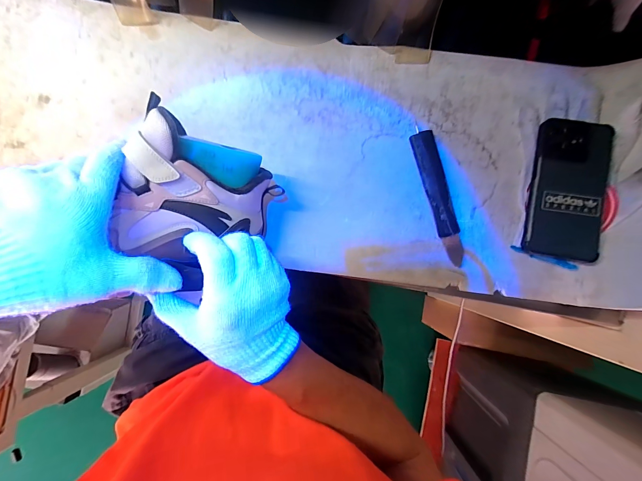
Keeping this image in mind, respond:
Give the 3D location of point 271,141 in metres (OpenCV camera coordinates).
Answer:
(-0.064, -0.126, 0.376)

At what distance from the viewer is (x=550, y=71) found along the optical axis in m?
0.377

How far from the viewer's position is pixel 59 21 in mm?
378

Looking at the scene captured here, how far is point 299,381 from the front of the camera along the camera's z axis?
317 mm

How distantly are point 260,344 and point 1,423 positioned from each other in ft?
2.347

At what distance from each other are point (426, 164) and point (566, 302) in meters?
0.240

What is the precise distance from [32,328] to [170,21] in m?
0.638

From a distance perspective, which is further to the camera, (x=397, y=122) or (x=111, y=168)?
(x=397, y=122)

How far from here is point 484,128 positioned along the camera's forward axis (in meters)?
0.379

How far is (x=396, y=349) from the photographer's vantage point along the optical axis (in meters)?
1.147

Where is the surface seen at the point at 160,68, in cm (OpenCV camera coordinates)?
(-20.7, -22.1, 37.9)

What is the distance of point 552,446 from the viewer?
21.94 inches

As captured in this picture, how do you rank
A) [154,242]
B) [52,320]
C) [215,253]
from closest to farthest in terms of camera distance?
[215,253]
[154,242]
[52,320]

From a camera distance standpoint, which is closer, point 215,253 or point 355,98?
point 215,253

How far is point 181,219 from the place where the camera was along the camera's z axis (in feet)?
0.915

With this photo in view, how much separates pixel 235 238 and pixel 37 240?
0.133 metres

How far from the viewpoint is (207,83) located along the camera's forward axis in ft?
1.241

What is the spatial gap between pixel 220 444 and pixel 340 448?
0.123m

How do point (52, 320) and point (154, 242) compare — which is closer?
point (154, 242)

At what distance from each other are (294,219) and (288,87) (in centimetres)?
16.9

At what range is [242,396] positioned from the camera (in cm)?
36.4

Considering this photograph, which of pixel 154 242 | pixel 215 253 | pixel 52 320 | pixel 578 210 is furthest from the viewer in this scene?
pixel 52 320

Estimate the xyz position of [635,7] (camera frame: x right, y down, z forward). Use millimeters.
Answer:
(373, -277, 365)
